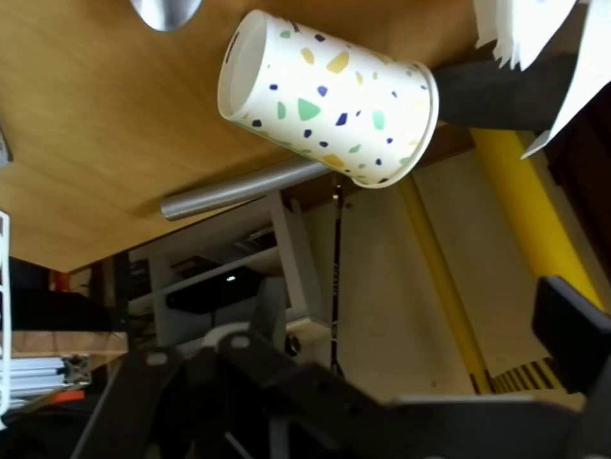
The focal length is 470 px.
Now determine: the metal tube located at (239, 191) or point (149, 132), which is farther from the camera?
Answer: The metal tube located at (239, 191)
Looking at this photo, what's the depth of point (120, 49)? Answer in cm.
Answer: 26.6 centimeters
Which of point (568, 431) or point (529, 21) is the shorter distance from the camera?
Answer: Point (568, 431)
